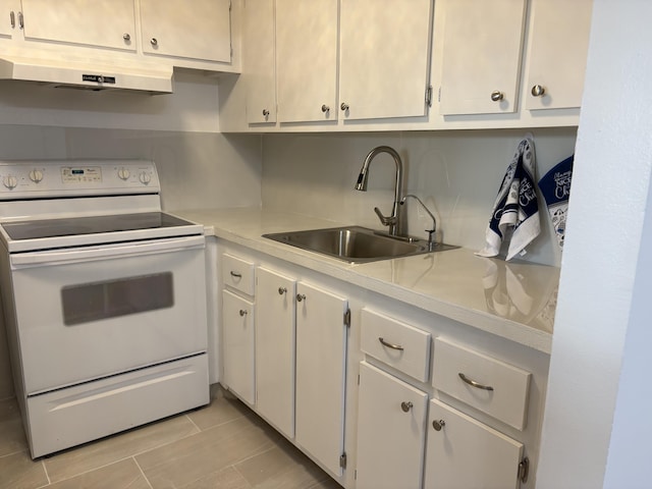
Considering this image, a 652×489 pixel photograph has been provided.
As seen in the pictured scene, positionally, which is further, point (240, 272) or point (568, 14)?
point (240, 272)

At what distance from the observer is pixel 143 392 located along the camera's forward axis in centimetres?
217

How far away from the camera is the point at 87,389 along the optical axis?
2.03 m

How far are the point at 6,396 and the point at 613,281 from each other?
8.95 ft

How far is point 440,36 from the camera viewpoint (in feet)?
5.05

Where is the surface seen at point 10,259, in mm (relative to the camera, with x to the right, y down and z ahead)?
(-1142, 53, 1794)

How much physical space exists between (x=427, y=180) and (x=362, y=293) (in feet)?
2.31

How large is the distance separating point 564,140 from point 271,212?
170 centimetres

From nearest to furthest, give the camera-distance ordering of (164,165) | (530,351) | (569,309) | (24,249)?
(569,309) < (530,351) < (24,249) < (164,165)

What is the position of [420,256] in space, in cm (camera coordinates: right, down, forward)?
(34, 4, 176)

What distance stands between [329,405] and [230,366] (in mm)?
763

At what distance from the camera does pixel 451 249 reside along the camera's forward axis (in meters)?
1.89

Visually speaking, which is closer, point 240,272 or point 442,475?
point 442,475

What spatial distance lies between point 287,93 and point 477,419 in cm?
161

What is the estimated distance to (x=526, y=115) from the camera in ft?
4.41

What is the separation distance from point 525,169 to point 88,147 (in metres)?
2.05

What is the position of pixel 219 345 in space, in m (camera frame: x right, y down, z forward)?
(-0.52, 0.49, 2.41)

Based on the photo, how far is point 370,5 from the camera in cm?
176

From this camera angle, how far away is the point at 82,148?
97.0 inches

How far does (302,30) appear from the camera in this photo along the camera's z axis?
6.91 ft

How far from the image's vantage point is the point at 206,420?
2301mm

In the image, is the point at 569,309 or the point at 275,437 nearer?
the point at 569,309

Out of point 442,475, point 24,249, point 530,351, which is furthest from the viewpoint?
point 24,249
